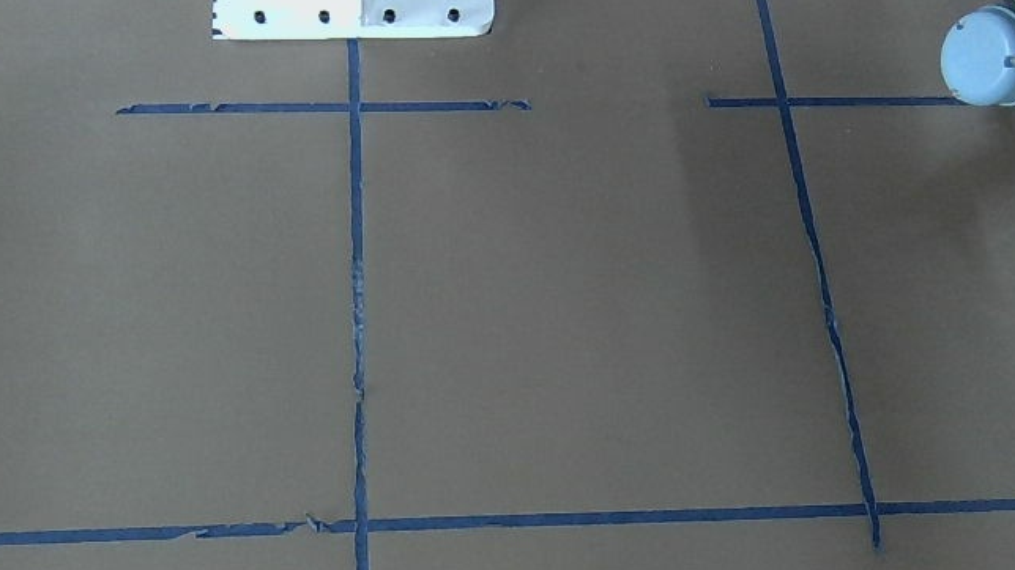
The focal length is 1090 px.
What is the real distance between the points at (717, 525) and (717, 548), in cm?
1.9
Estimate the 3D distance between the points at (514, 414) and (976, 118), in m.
0.54
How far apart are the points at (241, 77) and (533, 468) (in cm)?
45.6
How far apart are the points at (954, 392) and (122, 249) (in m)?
0.70
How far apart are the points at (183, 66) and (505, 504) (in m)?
0.51
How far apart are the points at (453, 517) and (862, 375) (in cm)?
36.6
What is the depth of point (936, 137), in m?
1.01
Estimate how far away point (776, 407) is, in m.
0.89
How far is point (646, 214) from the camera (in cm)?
96.4
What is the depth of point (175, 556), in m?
0.82
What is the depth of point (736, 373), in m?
0.91
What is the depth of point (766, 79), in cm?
103.0
